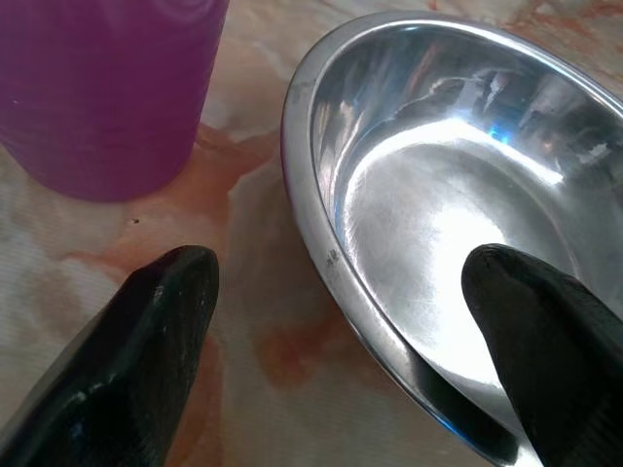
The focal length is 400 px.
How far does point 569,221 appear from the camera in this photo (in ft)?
0.59

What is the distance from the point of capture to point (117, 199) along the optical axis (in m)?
0.13

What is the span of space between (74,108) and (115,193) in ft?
0.13

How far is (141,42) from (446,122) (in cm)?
13.9

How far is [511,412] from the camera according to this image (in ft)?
0.34

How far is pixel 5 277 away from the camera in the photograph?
0.359 feet

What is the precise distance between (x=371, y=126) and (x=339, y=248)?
0.286 ft

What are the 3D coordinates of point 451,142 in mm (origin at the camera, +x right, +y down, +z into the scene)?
(62, -42, 180)

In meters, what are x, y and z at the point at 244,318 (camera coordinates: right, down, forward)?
(-0.022, 0.026, 0.122)

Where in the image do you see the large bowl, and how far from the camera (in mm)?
(437, 215), 159 mm

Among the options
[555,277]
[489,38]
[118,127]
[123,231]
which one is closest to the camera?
[555,277]

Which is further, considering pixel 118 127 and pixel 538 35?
pixel 538 35

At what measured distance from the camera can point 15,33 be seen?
0.07 m

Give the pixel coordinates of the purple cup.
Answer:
(107, 87)

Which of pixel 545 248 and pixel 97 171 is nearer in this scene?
pixel 97 171

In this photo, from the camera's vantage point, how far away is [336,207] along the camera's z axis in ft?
0.47

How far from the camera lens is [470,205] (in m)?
0.17

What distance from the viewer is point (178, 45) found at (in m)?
0.08

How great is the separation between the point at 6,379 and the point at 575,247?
212 mm
